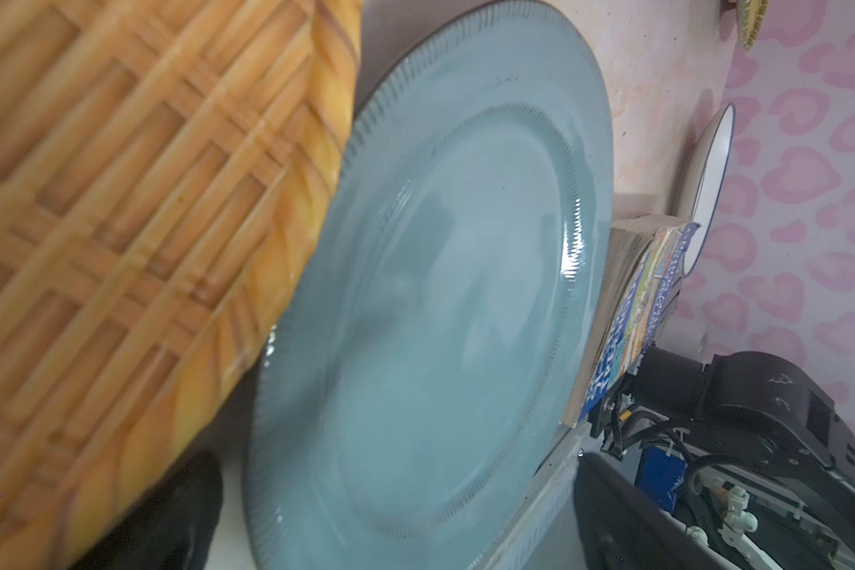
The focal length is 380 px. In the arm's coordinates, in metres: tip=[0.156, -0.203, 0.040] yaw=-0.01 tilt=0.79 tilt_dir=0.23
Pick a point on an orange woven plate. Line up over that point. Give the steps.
Orange woven plate: pixel (70, 183)
Where the gripper would land: (335, 430)
Offset right in the image ≈ -0.046 m
Offset up in the image ≈ 0.070 m
Image right, in the arm's axes = (cos(yaw), sin(yaw)) = (cos(-0.01), sin(-0.01)) = (1.000, -0.010)
Image up, in the arm's axes = (-sin(yaw), cos(yaw)) = (0.010, 1.000)
Move = offset right · image right + offset up · image up = -0.046 · (1.000, -0.010) + 0.070 · (0.010, 1.000) = (-0.045, 0.070) m
New position = tip + move = (0.156, -0.203) + (-0.045, 0.070) = (0.111, -0.133) m
Length of the move = √((-0.045)² + 0.070²) = 0.083 m
Already lined up (within 0.02 m)? 0.083 ≥ 0.02, so no
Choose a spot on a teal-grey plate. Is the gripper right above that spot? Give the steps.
Teal-grey plate: pixel (452, 301)
Where the gripper would land: (335, 430)
Offset right in the image ≈ 0.055 m
Offset up in the image ≈ 0.021 m
Image right, in the arm's axes = (cos(yaw), sin(yaw)) = (cos(-0.01), sin(-0.01)) = (1.000, -0.010)
Image up, in the arm's axes = (-sin(yaw), cos(yaw)) = (0.010, 1.000)
Move = offset right · image right + offset up · image up = 0.055 · (1.000, -0.010) + 0.021 · (0.010, 1.000) = (0.055, 0.020) m
New position = tip + move = (0.156, -0.203) + (0.055, 0.020) = (0.211, -0.183) m
Length of the move = √(0.055² + 0.020²) = 0.059 m
Lined up (within 0.02 m)? 0.059 ≥ 0.02, so no
